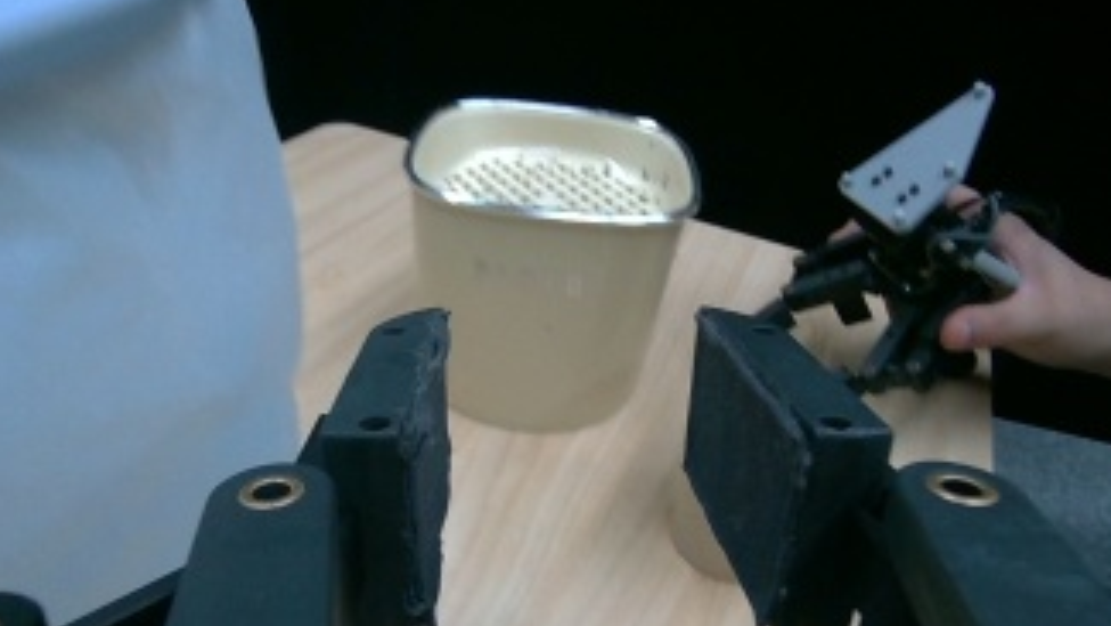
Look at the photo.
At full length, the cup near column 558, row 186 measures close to 18.7 cm.
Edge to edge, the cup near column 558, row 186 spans 12.0 cm.
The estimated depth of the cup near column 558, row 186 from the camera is 40.5 cm.
